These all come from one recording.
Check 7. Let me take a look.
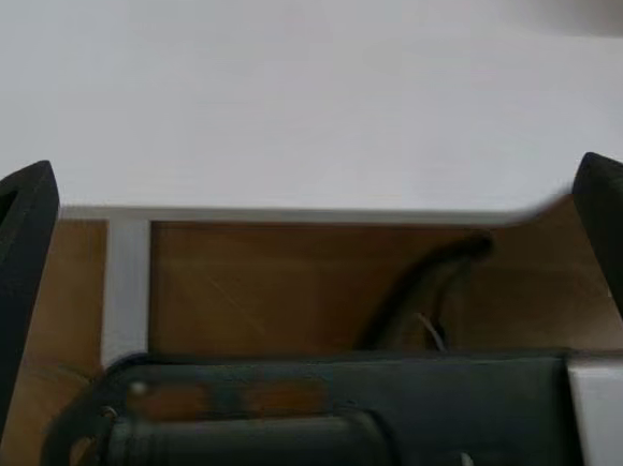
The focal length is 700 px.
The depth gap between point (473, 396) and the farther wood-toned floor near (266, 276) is 68cm.
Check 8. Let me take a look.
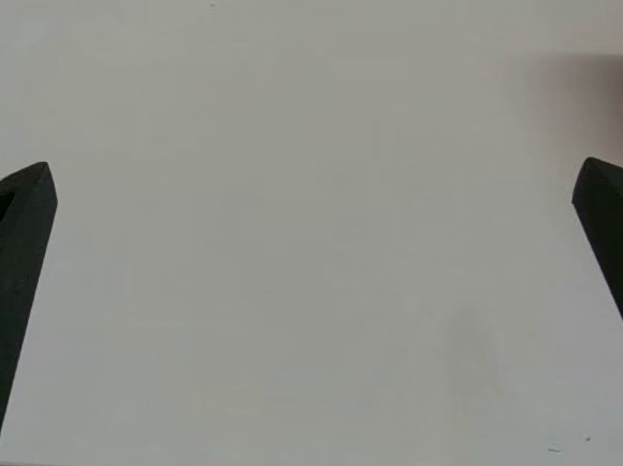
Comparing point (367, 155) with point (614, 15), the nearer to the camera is point (367, 155).
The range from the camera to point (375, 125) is 42cm.
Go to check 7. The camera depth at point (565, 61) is 38cm.
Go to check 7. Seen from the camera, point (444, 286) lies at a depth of 102cm.
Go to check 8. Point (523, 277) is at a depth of 35cm.
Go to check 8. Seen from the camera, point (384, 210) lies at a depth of 37cm.
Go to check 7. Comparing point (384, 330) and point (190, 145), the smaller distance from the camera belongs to point (190, 145).
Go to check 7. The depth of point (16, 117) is 32cm.
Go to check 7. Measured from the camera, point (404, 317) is 100cm away.
